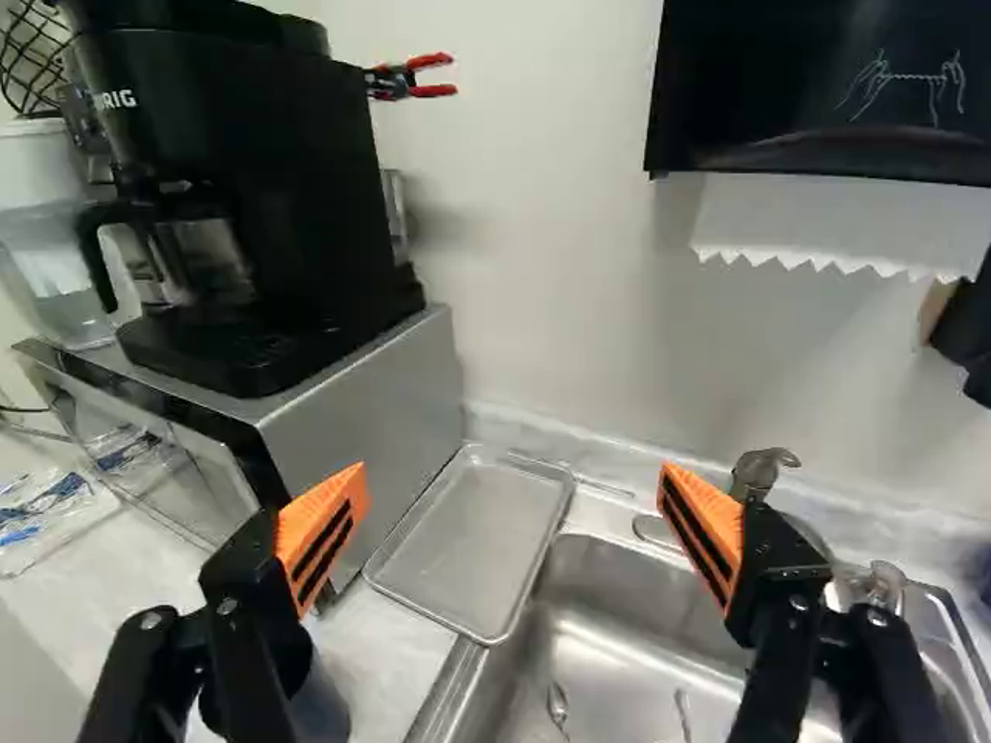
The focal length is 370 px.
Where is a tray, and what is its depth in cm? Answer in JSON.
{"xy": [462, 556], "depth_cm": 57.7}
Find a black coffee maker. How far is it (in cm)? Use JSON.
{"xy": [267, 271], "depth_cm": 41.3}
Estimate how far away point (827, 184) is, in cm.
26.8
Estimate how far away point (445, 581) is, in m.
0.543
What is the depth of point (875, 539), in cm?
54.6
